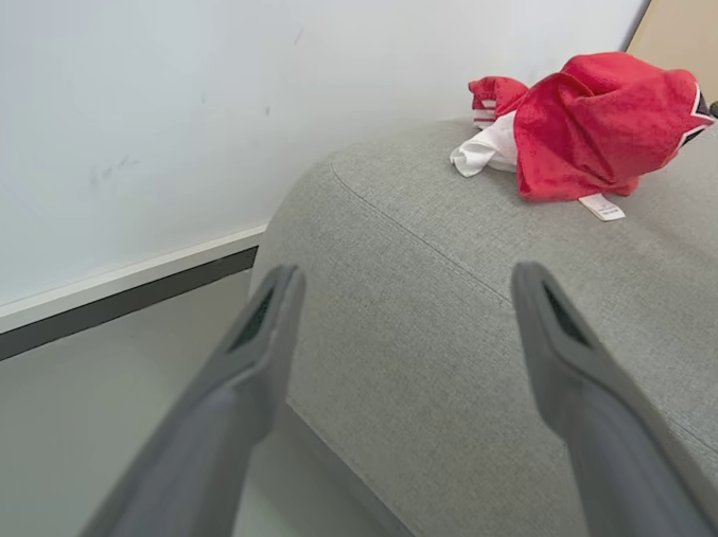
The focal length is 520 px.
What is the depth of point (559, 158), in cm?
42.8
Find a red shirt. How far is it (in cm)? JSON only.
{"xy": [597, 124], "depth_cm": 40.5}
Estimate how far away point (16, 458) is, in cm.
48.5
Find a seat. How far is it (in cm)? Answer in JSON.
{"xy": [670, 343], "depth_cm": 33.3}
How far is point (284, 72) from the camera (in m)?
0.653
